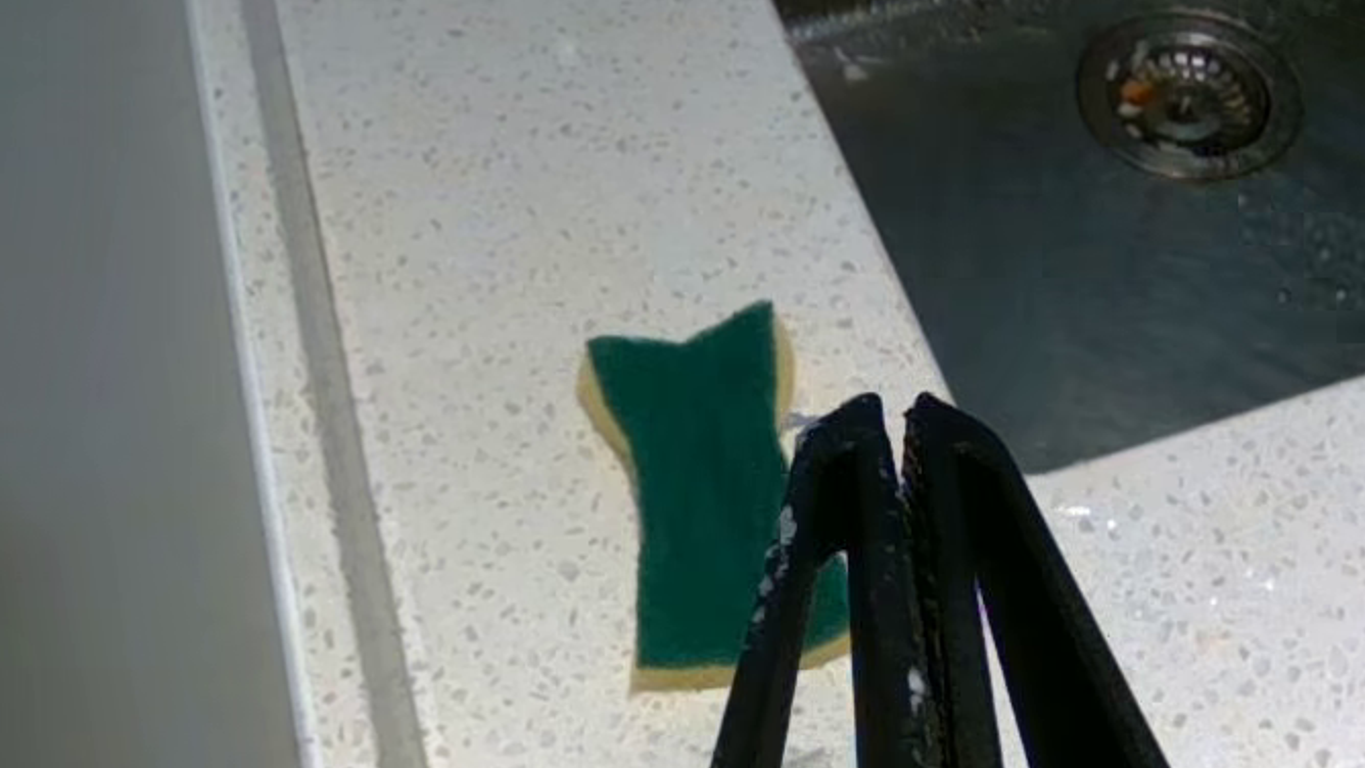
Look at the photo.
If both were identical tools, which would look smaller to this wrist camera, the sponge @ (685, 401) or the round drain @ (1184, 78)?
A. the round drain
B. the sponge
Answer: A.
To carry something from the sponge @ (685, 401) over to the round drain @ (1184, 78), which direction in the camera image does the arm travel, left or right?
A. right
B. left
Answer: A.
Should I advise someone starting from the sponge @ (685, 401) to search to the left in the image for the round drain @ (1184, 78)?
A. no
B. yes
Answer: A.
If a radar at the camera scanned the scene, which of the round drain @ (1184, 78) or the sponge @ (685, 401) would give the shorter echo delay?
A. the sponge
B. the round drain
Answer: A.
